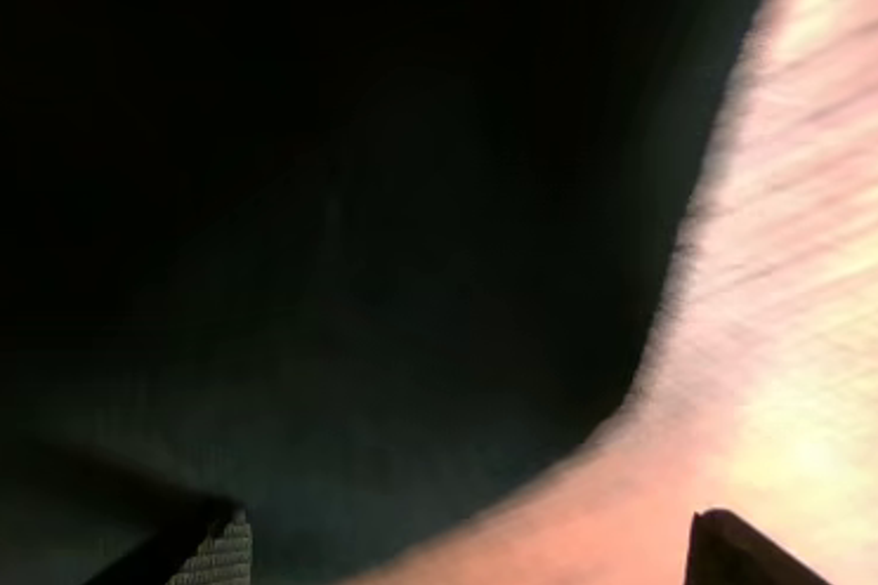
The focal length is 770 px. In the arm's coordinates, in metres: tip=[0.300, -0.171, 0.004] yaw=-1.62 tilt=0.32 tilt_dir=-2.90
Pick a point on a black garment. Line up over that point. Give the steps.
Black garment: pixel (215, 123)
Going straight down, the gripper lands at: (457, 444)
Gap right in the image ≈ -0.020 m
Gap up in the image ≈ 0.053 m
Image right, in the arm's axes = (cos(yaw), sin(yaw)) = (cos(-1.62), sin(-1.62)) = (-0.049, -0.999)
Image up, in the arm's axes = (-sin(yaw), cos(yaw)) = (0.999, -0.049)
Move = gap right × image right + gap up × image up = -0.020 × (-0.049, -0.999) + 0.053 × (0.999, -0.049) = (0.054, 0.017) m
Goal = tip + move = (0.300, -0.171) + (0.054, 0.017) = (0.354, -0.154) m
Length of the move = √(0.054² + 0.017²) = 0.057 m
Already lined up (within 0.02 m)? 0.057 ≥ 0.02, so no
